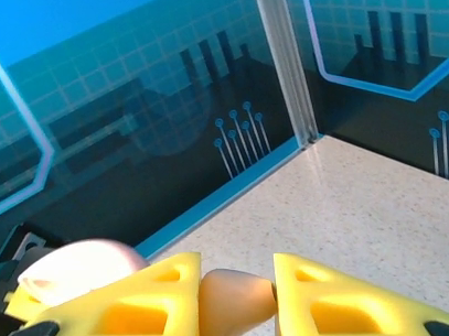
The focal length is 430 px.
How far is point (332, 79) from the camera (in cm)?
86.9
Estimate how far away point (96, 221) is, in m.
0.790
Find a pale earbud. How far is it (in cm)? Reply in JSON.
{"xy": [82, 266], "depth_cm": 12.1}
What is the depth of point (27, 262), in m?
0.166
